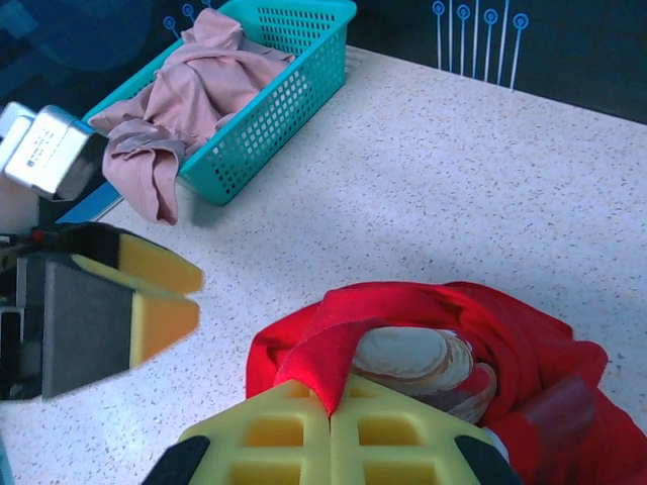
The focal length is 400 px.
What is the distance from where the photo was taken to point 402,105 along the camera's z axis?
54.0 cm

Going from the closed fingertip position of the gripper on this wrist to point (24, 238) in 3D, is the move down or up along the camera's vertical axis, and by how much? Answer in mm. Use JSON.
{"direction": "up", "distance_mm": 39}

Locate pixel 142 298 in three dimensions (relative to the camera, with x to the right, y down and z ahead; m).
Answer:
(-0.078, 0.022, 0.168)

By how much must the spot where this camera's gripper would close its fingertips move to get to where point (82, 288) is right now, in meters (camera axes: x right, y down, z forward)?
(-0.101, -0.017, 0.067)

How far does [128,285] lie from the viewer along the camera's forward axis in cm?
17.0

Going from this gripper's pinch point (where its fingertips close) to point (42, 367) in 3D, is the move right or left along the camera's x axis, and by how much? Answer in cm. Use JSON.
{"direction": "left", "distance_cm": 11.9}

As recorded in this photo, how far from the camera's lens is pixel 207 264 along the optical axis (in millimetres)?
474

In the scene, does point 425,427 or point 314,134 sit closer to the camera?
point 425,427

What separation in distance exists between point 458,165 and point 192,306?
36.3 cm

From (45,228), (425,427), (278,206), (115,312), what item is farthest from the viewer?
(278,206)

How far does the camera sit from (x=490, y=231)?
0.395 metres

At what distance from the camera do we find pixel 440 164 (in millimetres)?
463

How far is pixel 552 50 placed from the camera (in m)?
0.432

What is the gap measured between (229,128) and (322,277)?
19.3 centimetres

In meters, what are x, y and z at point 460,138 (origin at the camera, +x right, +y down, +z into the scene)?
(0.164, -0.130, 0.477)

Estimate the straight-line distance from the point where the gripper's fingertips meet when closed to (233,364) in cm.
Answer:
32.3

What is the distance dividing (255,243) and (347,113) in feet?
0.772

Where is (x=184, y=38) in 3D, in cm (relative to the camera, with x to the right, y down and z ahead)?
(-20.9, -31.0, 58.5)

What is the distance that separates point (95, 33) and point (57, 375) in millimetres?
561

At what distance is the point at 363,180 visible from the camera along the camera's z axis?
1.581 feet

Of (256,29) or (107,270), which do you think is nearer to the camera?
(107,270)

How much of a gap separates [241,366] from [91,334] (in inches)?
9.40

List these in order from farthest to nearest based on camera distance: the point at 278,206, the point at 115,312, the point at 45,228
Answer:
the point at 278,206, the point at 45,228, the point at 115,312

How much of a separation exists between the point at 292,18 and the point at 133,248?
1.605 ft

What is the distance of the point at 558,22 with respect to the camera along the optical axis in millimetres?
409

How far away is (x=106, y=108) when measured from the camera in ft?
1.780

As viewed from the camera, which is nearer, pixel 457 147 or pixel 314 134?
pixel 457 147
